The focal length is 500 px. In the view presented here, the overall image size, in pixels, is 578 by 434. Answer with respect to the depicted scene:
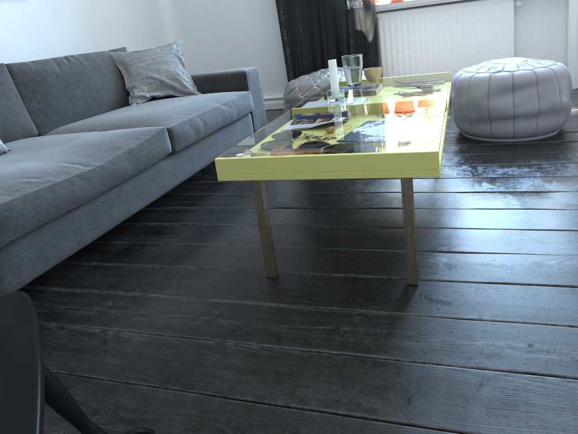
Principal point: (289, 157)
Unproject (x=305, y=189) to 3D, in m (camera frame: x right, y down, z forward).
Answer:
(0.07, 0.14, 2.25)

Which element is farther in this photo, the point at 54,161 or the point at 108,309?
the point at 54,161

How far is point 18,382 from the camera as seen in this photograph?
0.55 metres

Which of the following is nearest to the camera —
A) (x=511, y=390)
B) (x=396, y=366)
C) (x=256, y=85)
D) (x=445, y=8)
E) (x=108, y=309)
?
(x=511, y=390)

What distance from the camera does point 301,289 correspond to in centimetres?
143

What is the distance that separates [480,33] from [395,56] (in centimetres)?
64

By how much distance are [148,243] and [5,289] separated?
54cm

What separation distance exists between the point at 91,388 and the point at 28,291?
66 centimetres

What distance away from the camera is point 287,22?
404 centimetres

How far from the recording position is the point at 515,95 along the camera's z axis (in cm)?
248

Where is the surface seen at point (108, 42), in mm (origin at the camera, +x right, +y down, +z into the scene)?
(-1305, -833, 3586)

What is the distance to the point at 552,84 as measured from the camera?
2.46m

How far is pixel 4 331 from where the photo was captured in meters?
0.68

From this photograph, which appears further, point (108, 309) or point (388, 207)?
point (388, 207)

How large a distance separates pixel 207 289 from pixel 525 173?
56.1 inches

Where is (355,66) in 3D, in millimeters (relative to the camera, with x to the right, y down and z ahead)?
(314, -425, 2334)

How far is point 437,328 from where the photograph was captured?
3.87ft

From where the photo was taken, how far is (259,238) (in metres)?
1.80

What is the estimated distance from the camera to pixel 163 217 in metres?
2.14

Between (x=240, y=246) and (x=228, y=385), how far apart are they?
697 mm

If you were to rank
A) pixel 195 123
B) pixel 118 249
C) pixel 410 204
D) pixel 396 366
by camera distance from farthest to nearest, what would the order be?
pixel 195 123 > pixel 118 249 > pixel 410 204 > pixel 396 366

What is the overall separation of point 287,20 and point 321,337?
3.23 meters

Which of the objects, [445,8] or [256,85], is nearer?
[256,85]
